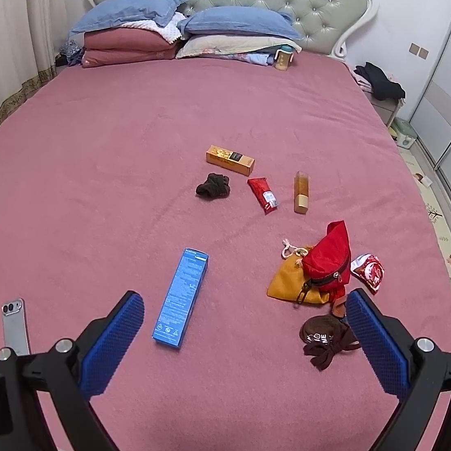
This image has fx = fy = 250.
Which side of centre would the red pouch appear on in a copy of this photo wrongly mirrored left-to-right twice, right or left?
Right
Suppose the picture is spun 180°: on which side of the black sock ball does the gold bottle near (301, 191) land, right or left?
Left
